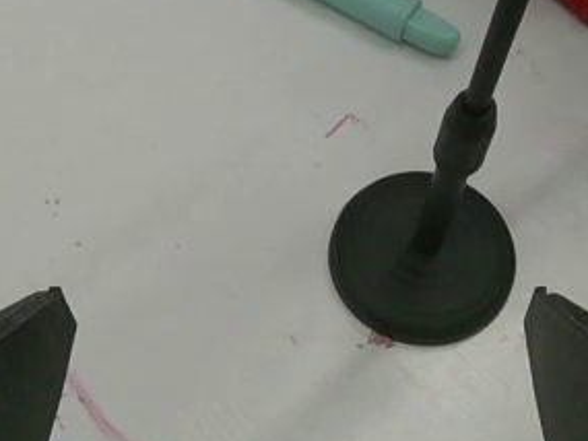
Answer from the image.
- the surface at x=252, y=413 camera distance (m): 0.433
- the surface at x=487, y=402 vs the surface at x=100, y=85 farther: surface at x=100, y=85
- the surface at x=576, y=95 depth from viewpoint (m): 0.544
